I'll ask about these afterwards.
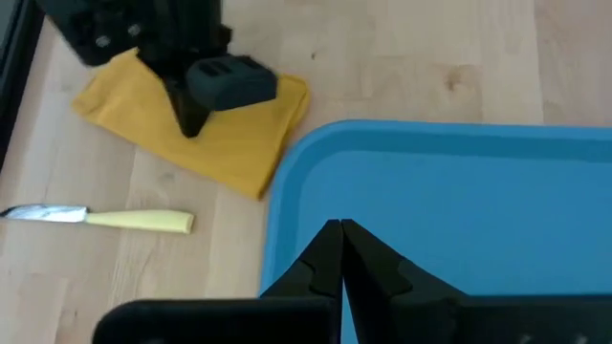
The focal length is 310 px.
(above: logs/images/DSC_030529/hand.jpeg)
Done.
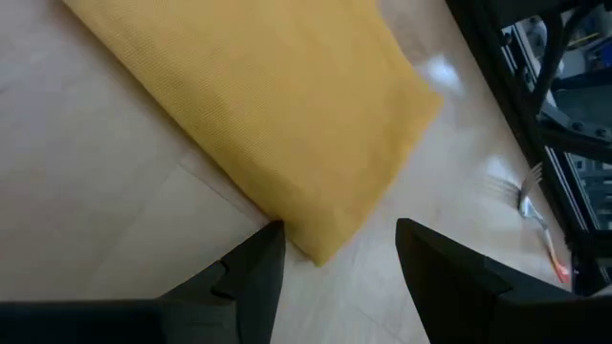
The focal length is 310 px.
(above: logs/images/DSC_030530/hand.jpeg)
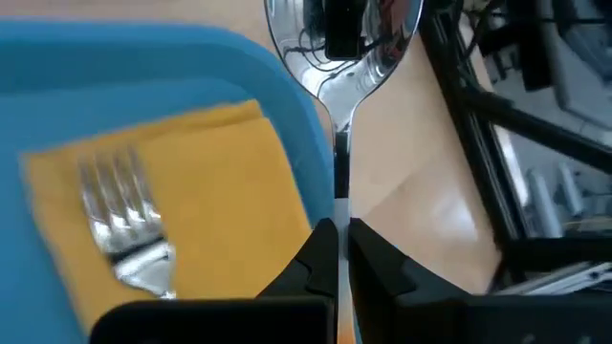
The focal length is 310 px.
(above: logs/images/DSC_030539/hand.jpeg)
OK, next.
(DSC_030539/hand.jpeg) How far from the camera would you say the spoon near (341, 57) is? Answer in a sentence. The camera is 95mm from the spoon near (341, 57).
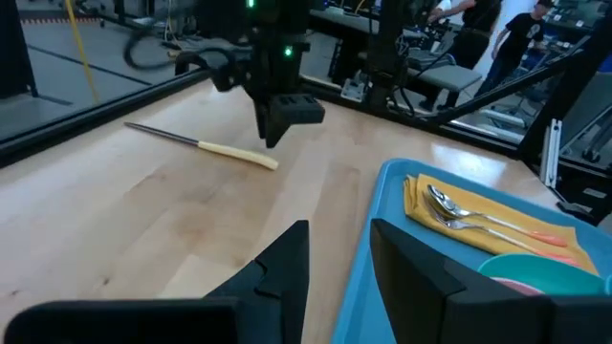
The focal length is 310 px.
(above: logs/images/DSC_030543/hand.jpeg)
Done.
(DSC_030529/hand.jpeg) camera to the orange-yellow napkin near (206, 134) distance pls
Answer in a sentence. The camera is 293mm from the orange-yellow napkin near (206, 134).
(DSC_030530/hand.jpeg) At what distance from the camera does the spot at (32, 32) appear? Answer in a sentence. Its depth is about 76mm.
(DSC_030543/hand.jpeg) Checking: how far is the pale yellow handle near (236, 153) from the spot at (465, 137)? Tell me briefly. Approximately 542mm.
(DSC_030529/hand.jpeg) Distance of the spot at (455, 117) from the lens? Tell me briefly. Somewhere near 256mm.
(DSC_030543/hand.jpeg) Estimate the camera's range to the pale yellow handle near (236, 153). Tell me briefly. Looks like 404mm.
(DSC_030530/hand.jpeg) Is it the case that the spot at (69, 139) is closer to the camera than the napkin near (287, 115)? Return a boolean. True
